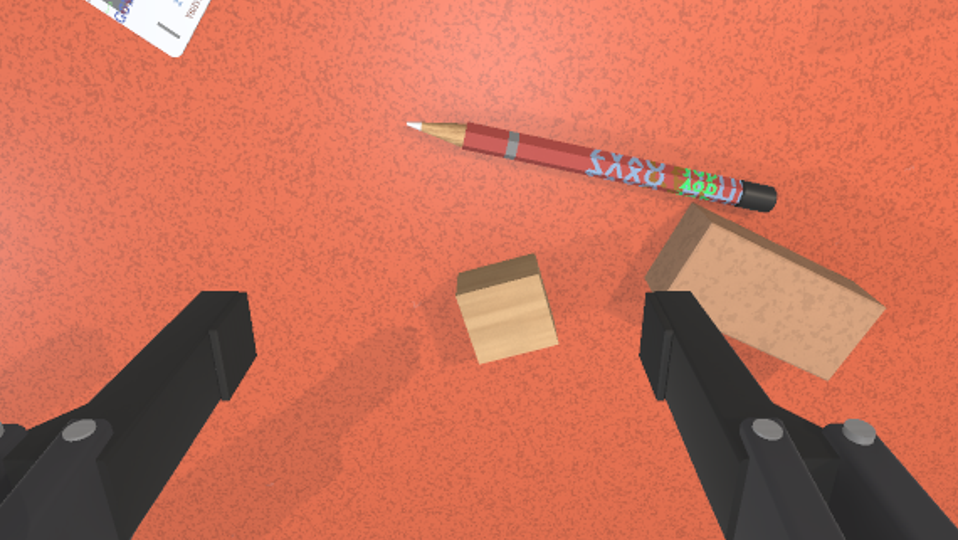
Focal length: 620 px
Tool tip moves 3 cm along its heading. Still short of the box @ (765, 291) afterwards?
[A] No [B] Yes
B
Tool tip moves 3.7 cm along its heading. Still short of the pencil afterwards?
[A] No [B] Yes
B
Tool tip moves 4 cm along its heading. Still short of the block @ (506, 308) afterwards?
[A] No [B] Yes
B
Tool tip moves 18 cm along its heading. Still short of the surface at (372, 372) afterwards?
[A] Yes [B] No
B
